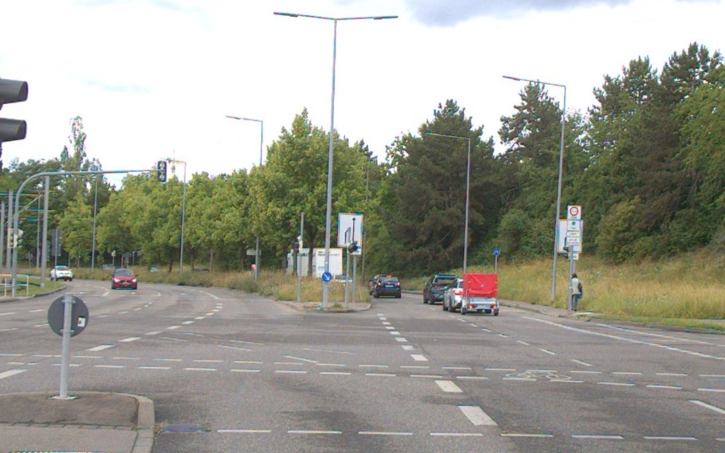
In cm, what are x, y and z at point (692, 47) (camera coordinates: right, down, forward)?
(2198, -1138, 7084)

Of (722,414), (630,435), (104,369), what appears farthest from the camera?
(104,369)

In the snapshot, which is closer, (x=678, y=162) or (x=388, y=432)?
(x=388, y=432)

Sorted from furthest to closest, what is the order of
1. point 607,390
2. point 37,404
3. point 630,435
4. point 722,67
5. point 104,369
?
point 722,67 > point 104,369 > point 607,390 > point 37,404 > point 630,435

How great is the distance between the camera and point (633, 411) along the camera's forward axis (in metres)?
11.9

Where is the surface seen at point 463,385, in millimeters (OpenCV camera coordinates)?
(1400, 2110, 14709)

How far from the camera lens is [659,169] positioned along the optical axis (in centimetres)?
7135

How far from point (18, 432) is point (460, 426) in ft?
13.8

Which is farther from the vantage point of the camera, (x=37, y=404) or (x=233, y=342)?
(x=233, y=342)

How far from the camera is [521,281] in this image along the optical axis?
67.0 m

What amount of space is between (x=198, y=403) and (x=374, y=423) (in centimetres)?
244

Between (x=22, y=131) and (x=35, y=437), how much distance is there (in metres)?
2.70

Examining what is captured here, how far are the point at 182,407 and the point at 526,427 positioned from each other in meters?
3.70

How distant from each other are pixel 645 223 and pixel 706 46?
472 inches

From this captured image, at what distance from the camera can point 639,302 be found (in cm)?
4465

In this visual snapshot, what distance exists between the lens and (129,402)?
10.9m

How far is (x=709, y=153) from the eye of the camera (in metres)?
61.7

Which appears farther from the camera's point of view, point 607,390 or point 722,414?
point 607,390

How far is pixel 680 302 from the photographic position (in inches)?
1591

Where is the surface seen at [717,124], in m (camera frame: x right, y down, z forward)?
(20.56, -5.61, 61.39)

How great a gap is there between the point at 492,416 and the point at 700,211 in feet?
197

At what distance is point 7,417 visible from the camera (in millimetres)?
10232

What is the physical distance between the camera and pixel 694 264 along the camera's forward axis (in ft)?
200
